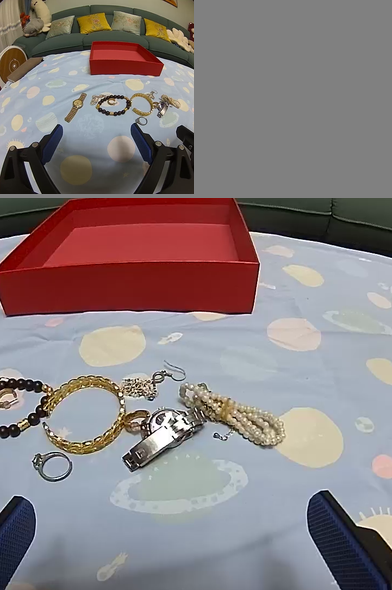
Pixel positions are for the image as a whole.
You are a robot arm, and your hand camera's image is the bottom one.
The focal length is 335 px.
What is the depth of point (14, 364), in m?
0.25
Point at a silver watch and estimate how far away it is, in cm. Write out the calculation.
Location: (163, 437)
Edges: (123, 458), (196, 408)
Apparent size = sqrt((196 - 123)^2 + (458 - 408)^2) = 88 px
Actual size: about 5.1 cm
Distance = focal length * actual size / apparent size = 335 * 5.1 / 88 = 19.4 cm
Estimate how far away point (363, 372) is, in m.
0.23
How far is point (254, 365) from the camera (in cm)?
23.9
